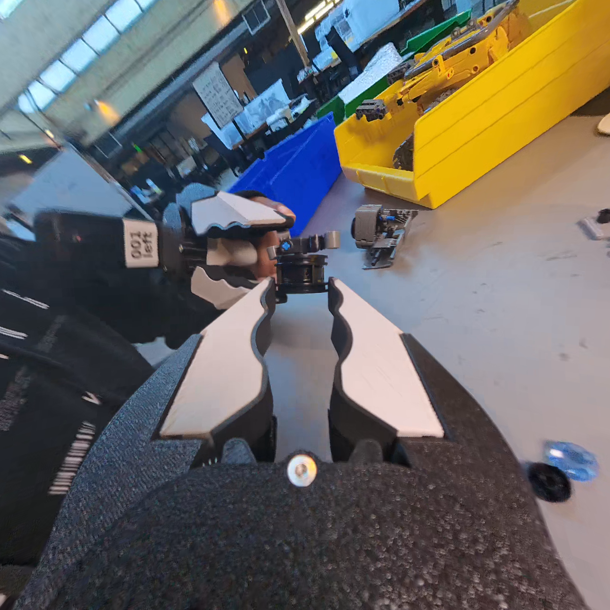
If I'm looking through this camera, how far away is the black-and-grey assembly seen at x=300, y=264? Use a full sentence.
The camera is separated from the black-and-grey assembly seen at x=300, y=264 by 13.3 cm.
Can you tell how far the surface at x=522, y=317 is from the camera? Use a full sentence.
The distance between the lens and the surface at x=522, y=317 is 17.6 cm.
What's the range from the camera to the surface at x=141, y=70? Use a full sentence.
From where the picture was taken, the surface at x=141, y=70 is about 482.2 cm away.
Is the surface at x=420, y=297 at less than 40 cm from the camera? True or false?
true
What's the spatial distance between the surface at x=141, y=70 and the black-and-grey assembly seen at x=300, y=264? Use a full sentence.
The estimated distance from the black-and-grey assembly seen at x=300, y=264 to the surface at x=141, y=70 is 713.2 cm.
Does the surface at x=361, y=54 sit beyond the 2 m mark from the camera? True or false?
true
